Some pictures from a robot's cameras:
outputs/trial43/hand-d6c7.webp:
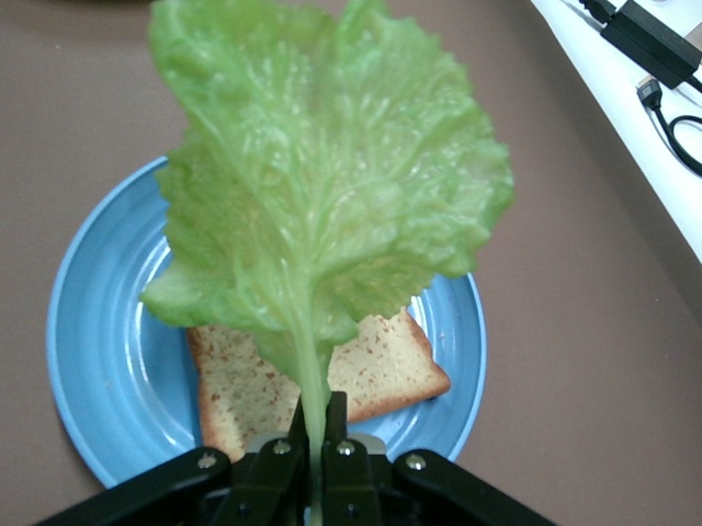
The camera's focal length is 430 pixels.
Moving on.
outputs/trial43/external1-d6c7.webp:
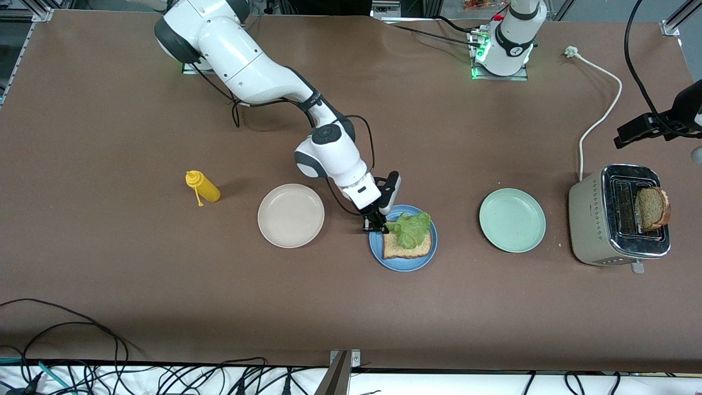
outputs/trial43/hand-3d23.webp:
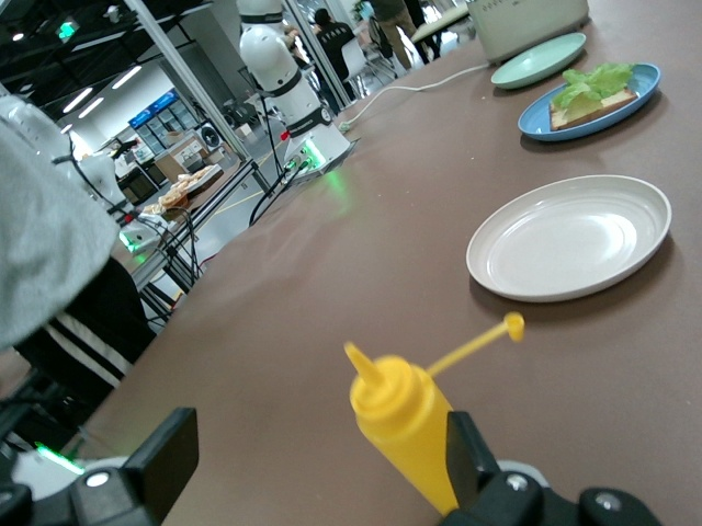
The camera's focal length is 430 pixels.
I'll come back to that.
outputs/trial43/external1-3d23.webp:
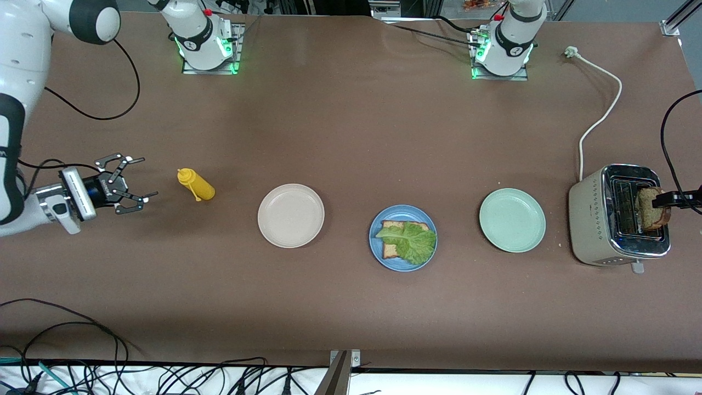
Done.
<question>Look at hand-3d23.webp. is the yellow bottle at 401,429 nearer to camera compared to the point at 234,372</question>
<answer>Yes.</answer>
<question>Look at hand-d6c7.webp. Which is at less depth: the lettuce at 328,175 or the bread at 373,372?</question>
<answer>The lettuce.</answer>
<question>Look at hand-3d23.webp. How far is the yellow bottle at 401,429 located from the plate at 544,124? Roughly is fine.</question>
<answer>Approx. 64 cm.</answer>
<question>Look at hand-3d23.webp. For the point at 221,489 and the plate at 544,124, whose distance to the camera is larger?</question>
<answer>The plate at 544,124.</answer>
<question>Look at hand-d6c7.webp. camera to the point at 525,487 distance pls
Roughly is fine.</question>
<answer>Approx. 22 cm.</answer>
